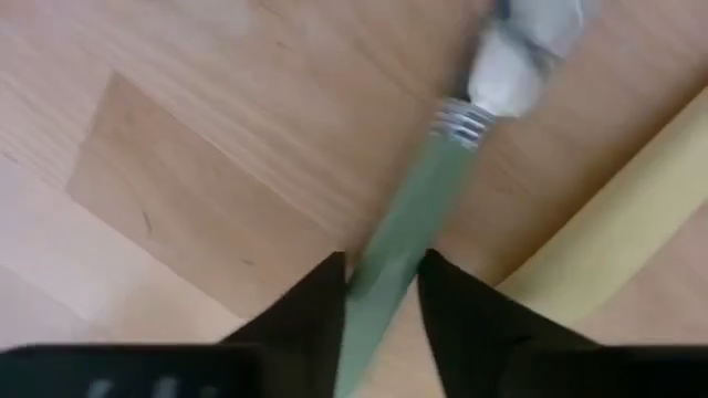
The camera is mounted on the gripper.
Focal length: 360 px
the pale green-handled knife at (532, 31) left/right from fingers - Right: 21 millimeters
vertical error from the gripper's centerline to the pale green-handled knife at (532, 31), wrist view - Up: 62 millimeters
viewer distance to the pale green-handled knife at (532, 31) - 63 millimeters
